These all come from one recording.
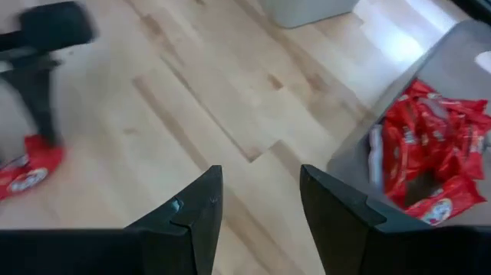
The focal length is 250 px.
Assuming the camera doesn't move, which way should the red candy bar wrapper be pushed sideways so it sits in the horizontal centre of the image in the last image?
left
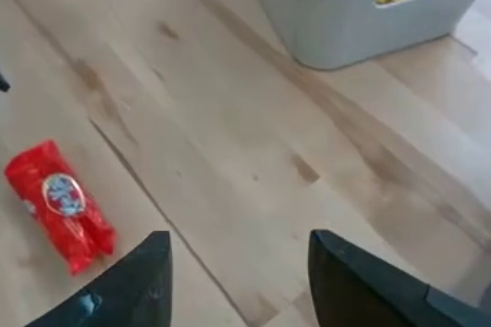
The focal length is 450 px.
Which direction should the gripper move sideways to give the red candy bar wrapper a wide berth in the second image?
right
